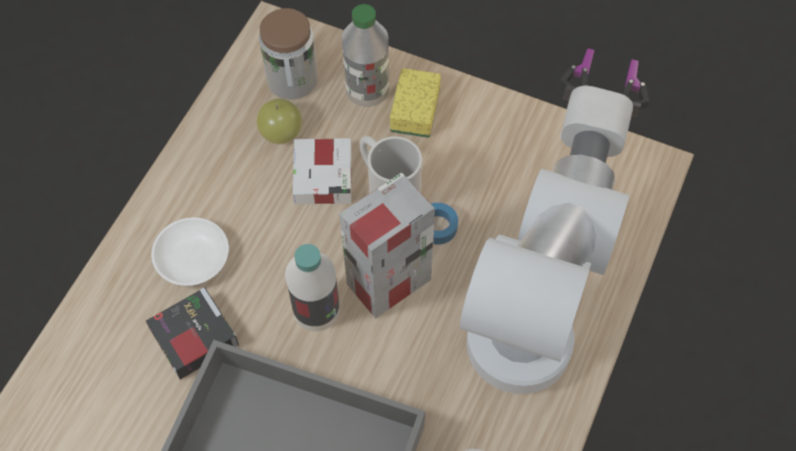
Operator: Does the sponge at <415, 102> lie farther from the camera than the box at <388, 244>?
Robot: Yes
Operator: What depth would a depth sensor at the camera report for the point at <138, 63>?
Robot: It's roughly 2.60 m from the lens.
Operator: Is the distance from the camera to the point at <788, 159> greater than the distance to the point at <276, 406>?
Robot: Yes
